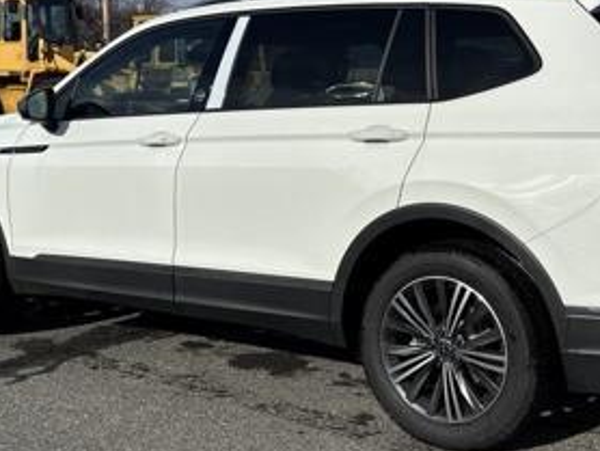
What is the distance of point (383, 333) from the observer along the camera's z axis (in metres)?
4.41

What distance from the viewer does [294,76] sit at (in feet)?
15.6

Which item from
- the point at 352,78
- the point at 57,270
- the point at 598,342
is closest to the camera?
the point at 598,342

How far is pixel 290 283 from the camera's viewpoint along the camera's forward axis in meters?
4.65

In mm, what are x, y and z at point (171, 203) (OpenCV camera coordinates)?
(-623, -110, 5096)

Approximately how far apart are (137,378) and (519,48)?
2588 millimetres

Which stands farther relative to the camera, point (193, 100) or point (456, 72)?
point (193, 100)

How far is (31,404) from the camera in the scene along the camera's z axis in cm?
497

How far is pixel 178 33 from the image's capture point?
533 centimetres

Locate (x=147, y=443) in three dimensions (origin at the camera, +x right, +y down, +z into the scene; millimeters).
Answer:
(-633, 908, 4447)

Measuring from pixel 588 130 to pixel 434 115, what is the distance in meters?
0.67

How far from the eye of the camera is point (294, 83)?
15.6 ft

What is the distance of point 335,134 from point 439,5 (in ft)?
2.36

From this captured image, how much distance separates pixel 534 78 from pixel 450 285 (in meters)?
0.91

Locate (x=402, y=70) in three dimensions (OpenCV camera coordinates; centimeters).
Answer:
(44, -67, 441)

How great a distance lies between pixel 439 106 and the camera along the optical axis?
13.9ft

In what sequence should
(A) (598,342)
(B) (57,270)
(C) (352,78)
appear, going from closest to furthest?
(A) (598,342), (C) (352,78), (B) (57,270)

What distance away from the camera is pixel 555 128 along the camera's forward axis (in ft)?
12.8

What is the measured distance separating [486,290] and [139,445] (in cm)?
159

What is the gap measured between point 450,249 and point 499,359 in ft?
1.58

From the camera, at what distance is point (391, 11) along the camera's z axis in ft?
14.8

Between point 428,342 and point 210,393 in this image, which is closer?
point 428,342

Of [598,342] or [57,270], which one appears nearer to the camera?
[598,342]
